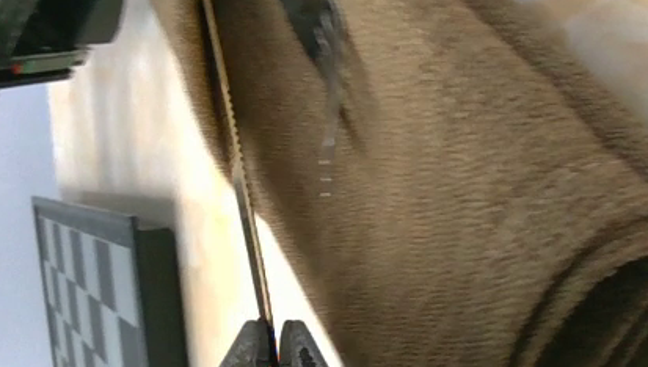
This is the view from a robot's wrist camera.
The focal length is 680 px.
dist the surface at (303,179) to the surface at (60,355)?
0.426 m

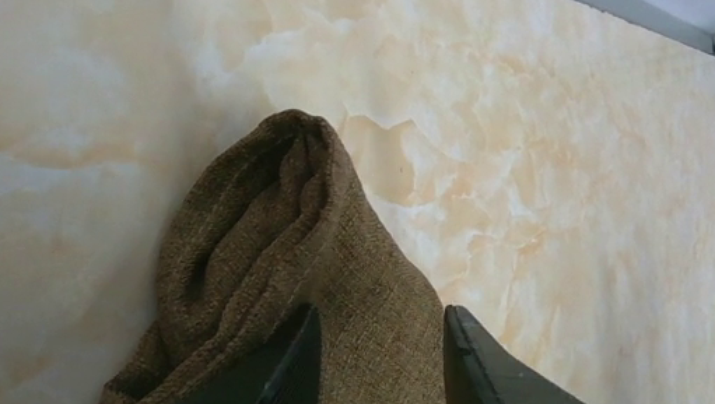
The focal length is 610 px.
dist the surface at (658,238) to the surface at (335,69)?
0.329 m

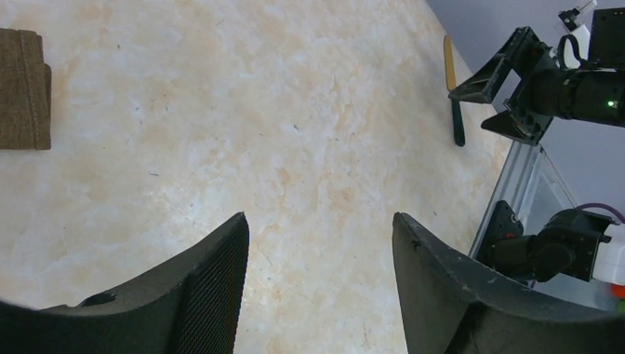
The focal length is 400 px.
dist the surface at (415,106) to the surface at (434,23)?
0.176 m

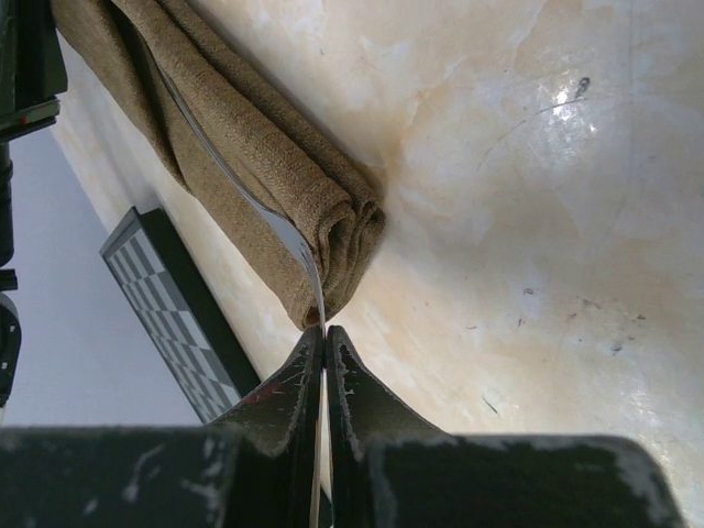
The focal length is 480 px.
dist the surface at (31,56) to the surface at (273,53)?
0.188 m

